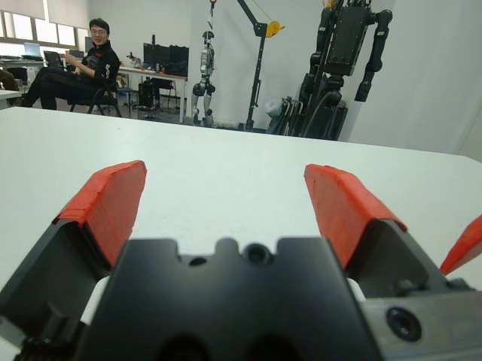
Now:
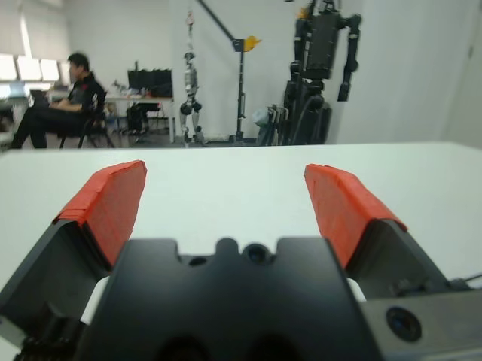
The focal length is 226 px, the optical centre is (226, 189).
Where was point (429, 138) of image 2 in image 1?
[442, 149]
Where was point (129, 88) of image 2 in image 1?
[144, 62]
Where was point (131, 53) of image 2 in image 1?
[148, 25]
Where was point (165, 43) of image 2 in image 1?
[185, 19]
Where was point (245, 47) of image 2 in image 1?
[266, 33]
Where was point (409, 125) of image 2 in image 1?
[424, 134]
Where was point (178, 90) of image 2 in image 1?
[193, 70]
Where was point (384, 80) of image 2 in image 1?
[405, 84]
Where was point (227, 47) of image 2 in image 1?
[249, 30]
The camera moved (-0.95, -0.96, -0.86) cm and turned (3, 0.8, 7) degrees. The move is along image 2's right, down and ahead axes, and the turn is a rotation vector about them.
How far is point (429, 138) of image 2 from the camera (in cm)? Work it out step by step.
In image 1: (442, 149)
Lens distortion: small
Corrected for the turn = (442, 149) rotated by (-3, -0.8, -7) degrees = (428, 136)
Shift in y = 136 − 138 = -2 px, too small to triangulate
Depth by eye ≈ 266.1 cm
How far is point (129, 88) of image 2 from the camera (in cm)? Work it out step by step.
In image 1: (144, 62)
Lens distortion: small
Corrected for the turn = (144, 62) rotated by (-3, -0.8, -7) degrees = (129, 87)
Shift in y = 87 − 88 = -1 px, too small to triangulate
Depth by eye ≈ 366.6 cm
